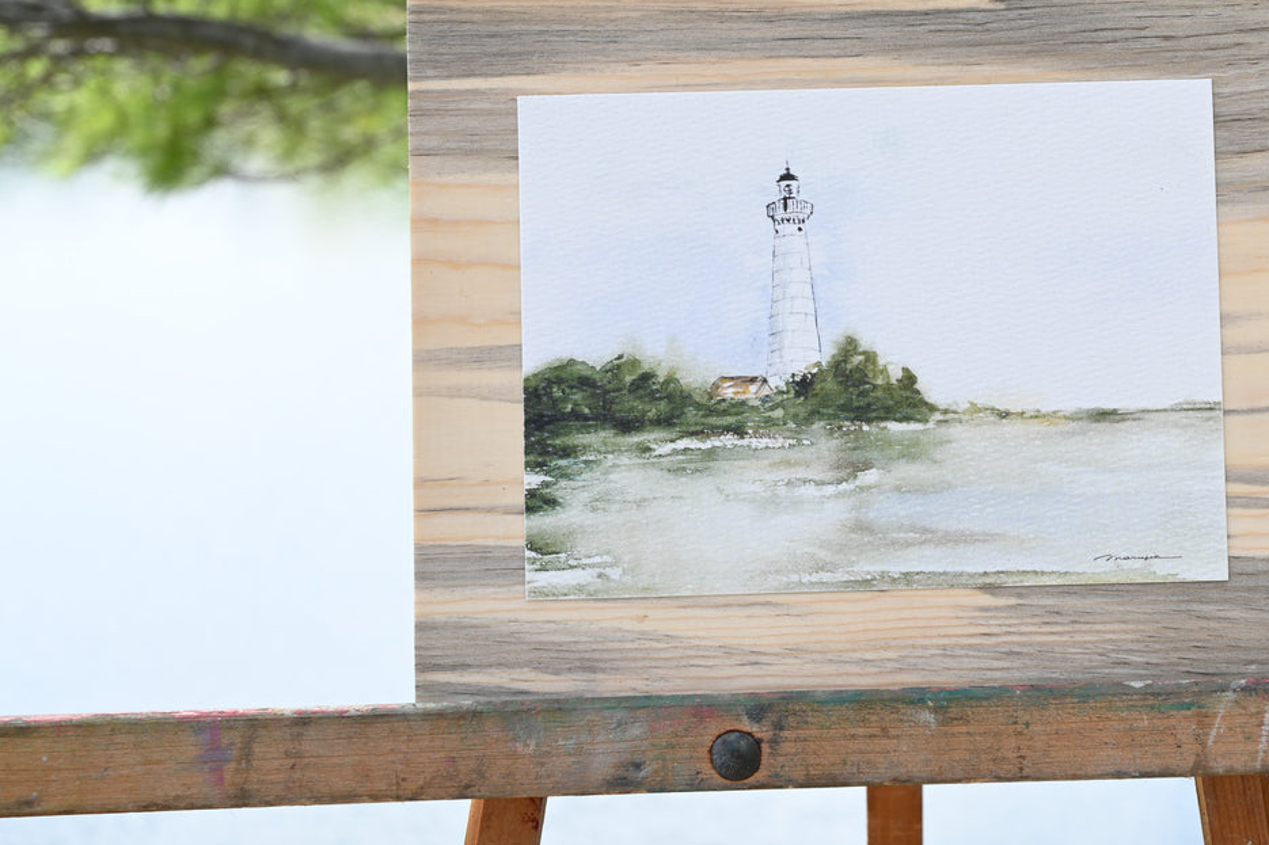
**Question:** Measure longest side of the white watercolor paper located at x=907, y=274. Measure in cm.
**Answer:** 35.8 centimetres

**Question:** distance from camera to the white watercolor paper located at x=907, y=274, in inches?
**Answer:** 56.4 inches

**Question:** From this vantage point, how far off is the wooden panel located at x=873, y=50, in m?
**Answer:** 1.419 metres

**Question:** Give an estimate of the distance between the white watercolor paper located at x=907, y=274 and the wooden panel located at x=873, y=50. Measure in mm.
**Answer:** 117 millimetres

